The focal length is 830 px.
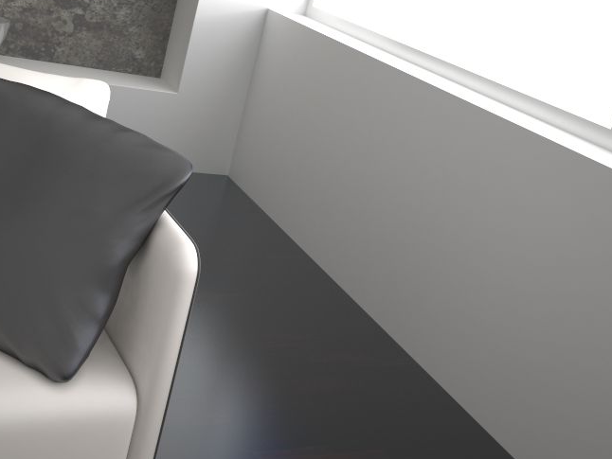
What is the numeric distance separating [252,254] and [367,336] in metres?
0.65

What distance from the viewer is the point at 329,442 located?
230cm

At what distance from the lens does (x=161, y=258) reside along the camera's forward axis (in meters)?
1.57

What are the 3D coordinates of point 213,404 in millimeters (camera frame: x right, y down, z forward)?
(-245, 459, 2330)

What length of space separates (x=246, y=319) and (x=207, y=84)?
1538mm

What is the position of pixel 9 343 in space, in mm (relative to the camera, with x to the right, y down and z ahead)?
(-537, 202, 1577)

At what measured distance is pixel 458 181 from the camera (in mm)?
2691

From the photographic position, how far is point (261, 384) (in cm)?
248

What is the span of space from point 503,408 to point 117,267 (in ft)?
4.48

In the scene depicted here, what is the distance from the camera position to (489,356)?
255 centimetres

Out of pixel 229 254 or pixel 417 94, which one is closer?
pixel 417 94

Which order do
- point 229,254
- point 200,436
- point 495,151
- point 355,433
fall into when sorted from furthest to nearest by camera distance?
point 229,254 → point 495,151 → point 355,433 → point 200,436

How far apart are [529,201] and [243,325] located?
1.00 meters

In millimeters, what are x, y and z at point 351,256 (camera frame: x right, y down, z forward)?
(171, 101, 3219)

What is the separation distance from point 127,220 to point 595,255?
4.12 ft

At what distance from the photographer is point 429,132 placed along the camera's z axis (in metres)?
2.82

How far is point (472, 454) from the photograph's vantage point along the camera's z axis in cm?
242

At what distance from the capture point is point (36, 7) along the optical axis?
3.74 m

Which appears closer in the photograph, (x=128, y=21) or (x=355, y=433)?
(x=355, y=433)

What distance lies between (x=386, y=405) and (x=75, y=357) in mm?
1221

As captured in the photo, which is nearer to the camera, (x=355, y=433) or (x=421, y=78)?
(x=355, y=433)

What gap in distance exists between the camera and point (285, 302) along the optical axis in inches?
119

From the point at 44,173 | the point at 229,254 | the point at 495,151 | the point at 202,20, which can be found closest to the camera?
the point at 44,173
